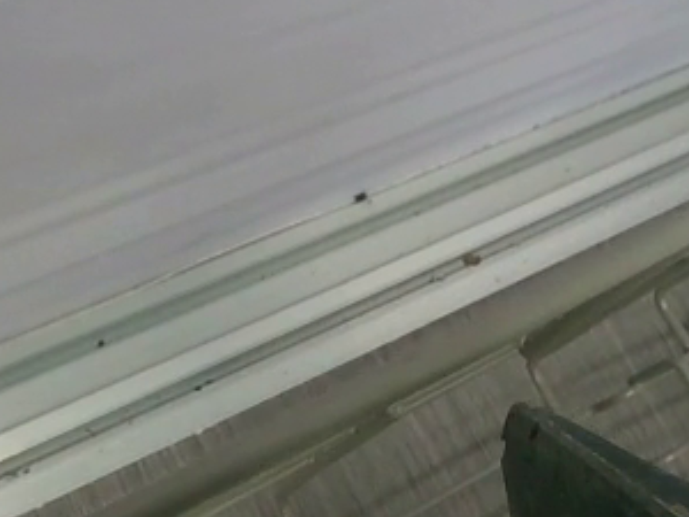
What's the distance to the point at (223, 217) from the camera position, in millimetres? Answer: 356 millimetres
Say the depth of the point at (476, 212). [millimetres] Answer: 421 millimetres
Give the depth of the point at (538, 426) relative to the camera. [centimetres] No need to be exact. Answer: 14 centimetres
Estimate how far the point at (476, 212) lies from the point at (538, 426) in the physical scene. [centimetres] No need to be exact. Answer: 29 centimetres
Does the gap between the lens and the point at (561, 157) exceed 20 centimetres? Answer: yep
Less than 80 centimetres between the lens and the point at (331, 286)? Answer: yep
